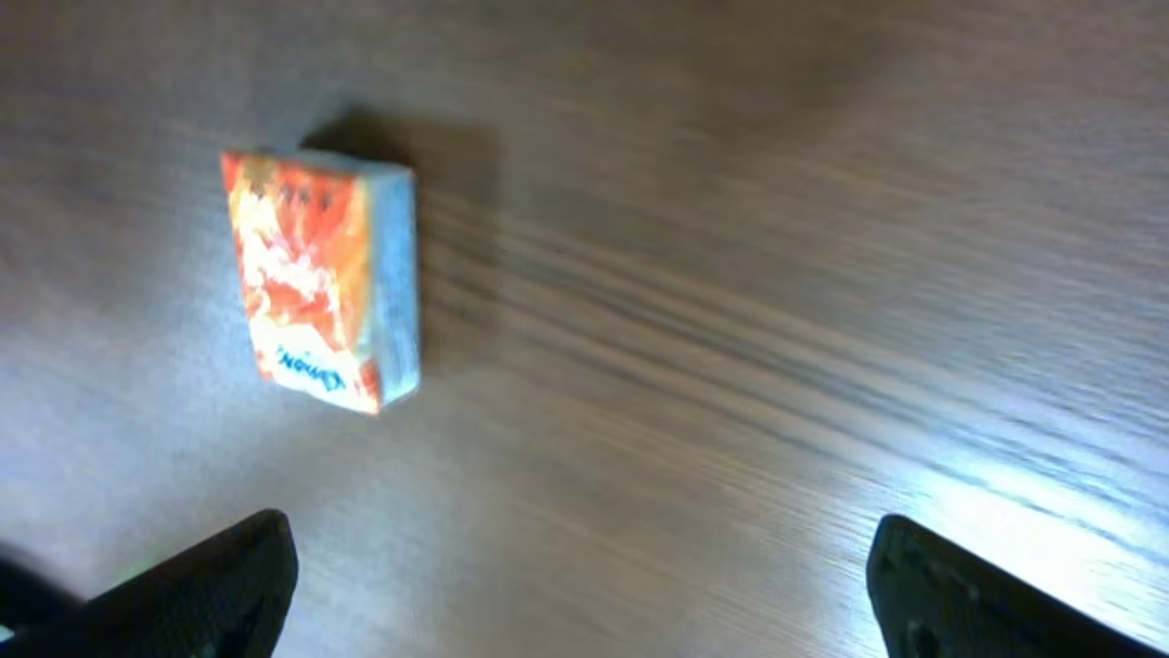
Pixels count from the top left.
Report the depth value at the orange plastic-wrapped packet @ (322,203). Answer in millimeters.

About 159 mm.

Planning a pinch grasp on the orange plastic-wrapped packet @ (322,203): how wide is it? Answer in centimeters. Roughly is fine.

About 5 cm.

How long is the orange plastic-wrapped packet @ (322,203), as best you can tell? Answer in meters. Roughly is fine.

About 0.08 m.

